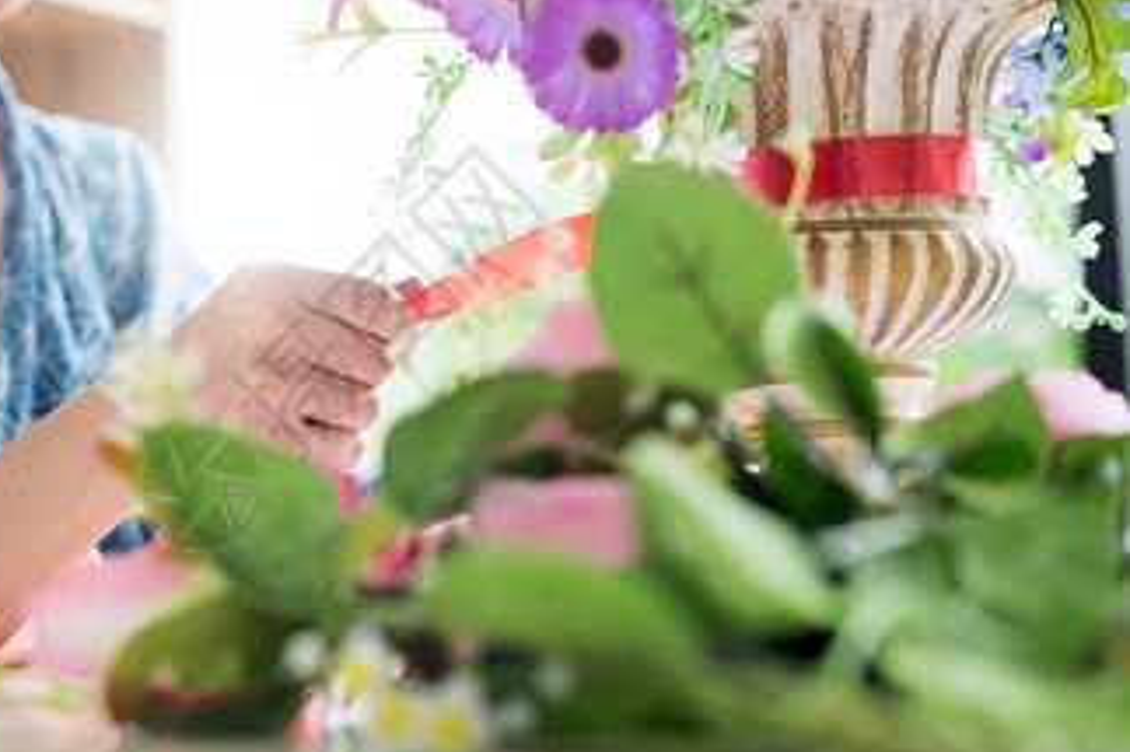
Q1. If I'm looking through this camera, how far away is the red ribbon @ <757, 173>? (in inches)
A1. Roughly 43 inches from the viewpoint.

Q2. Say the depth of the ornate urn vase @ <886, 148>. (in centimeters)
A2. Close to 108 centimeters.

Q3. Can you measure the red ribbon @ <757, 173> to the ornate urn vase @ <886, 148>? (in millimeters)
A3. 57 millimeters

